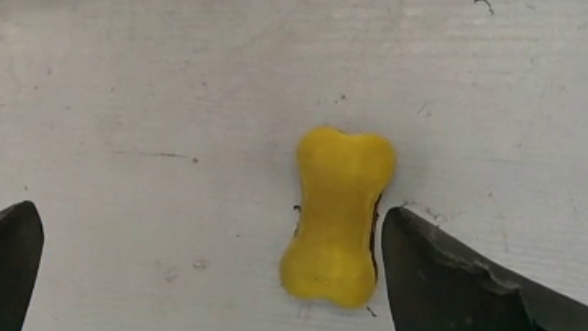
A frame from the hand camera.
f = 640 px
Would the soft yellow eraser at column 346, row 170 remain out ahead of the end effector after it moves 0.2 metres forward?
no
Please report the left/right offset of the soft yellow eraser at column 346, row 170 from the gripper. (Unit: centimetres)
right 5.0
